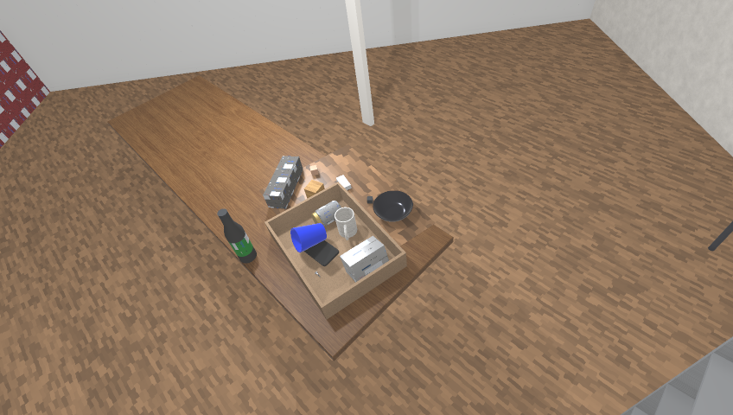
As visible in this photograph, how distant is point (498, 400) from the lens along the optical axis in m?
1.66

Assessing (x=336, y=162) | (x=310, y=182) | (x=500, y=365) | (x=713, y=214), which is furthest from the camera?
(x=713, y=214)

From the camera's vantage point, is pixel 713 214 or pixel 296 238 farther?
pixel 713 214

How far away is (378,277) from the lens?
117.8cm

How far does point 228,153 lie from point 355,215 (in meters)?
0.71

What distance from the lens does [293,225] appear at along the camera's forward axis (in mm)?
1403

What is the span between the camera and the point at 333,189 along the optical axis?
1.42 m

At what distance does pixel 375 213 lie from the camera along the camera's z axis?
4.418 feet

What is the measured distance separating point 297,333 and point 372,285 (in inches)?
36.92

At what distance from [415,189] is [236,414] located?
1576mm

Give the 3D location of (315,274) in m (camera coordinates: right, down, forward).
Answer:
(-0.163, 0.216, 1.254)

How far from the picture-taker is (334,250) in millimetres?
1251

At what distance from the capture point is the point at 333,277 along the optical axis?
1239 mm

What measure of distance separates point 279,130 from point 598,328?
5.696 feet

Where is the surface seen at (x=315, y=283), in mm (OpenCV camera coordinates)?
(-160, 239, 1233)

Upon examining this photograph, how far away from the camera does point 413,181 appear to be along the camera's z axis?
2564 millimetres

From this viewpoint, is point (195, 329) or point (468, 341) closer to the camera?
point (468, 341)
